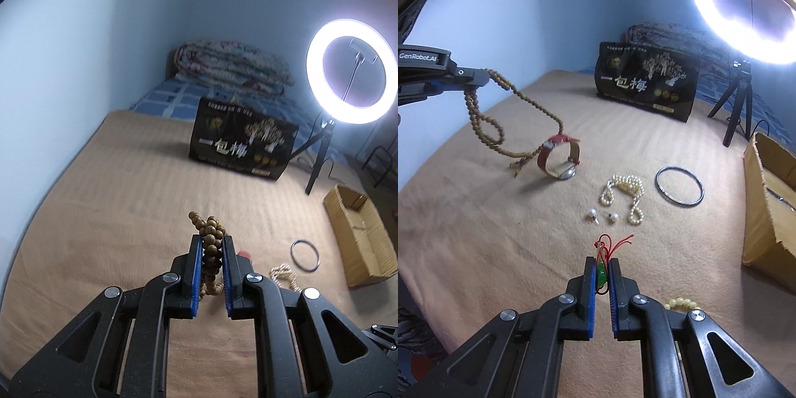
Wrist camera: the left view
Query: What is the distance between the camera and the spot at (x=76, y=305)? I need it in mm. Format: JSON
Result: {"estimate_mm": 189}
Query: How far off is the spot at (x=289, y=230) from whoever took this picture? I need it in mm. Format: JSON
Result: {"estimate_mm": 345}
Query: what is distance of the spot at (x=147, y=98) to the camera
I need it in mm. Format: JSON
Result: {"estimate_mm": 707}
